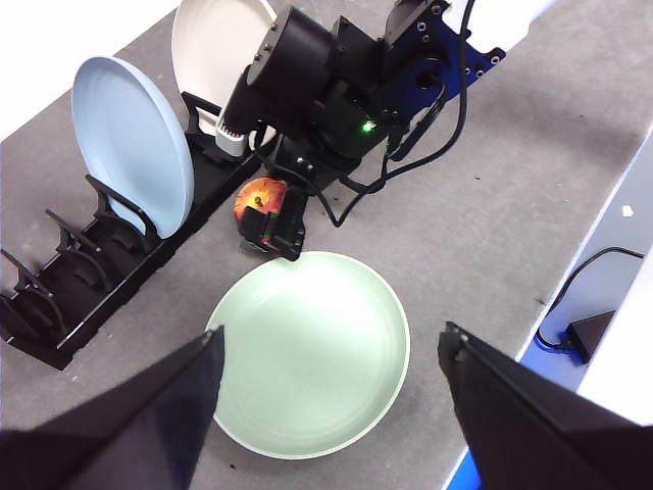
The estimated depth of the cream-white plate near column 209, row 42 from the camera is 59.0 cm.
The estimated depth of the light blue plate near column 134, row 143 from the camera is 52.8 cm.
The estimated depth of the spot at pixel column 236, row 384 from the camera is 44.3 cm.
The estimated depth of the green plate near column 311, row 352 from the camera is 44.9 cm.
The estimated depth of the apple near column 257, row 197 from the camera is 49.0 cm.
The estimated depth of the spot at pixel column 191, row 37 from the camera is 59.0 cm.
